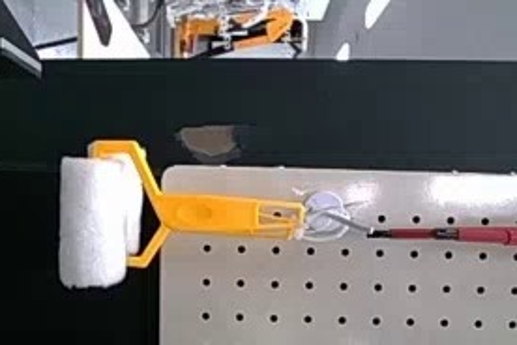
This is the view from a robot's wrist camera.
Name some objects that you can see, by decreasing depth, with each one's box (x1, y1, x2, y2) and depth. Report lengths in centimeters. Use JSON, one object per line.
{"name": "white hook", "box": [302, 191, 350, 242], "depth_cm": 33.4}
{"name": "yellow paint roller", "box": [60, 141, 305, 287], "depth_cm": 25.0}

